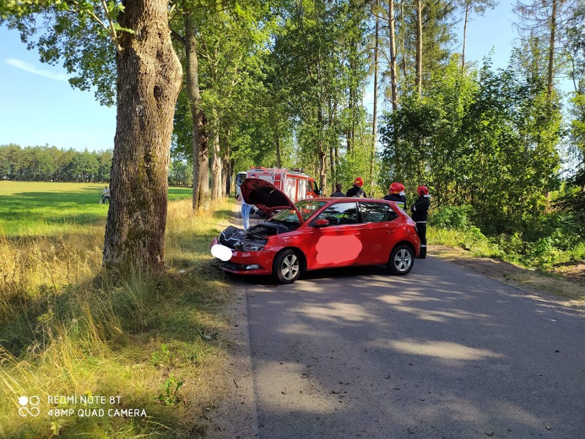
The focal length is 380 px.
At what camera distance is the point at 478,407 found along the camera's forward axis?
125 inches

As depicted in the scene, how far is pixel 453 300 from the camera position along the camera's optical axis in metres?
6.45

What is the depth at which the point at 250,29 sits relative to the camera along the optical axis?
49.1ft

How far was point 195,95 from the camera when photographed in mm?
15828

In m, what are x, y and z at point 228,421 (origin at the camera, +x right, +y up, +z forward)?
(-0.49, -1.57, 2.93)

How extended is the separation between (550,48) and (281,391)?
828 inches

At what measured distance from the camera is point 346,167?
82.4 ft

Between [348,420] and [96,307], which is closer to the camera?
[348,420]

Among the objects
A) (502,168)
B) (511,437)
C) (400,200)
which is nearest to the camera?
(511,437)

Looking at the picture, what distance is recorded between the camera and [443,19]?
21.5 m

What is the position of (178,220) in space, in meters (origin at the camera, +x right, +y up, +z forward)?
(-4.19, -0.03, 13.91)

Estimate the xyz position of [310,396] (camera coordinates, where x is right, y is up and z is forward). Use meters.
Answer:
(0.15, -1.55, 3.31)

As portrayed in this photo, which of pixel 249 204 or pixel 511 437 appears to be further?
pixel 249 204

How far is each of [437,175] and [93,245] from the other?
45.4ft

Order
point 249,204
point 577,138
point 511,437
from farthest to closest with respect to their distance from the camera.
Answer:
point 577,138 > point 249,204 > point 511,437

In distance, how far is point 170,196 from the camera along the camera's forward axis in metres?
52.2

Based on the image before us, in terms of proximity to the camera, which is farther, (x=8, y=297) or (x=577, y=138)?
(x=577, y=138)

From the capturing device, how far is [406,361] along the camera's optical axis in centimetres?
404

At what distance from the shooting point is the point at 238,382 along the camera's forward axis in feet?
11.5

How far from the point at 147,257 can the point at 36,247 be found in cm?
193

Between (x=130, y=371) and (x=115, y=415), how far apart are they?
2.00ft

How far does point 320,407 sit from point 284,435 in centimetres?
48

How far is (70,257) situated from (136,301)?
2301mm
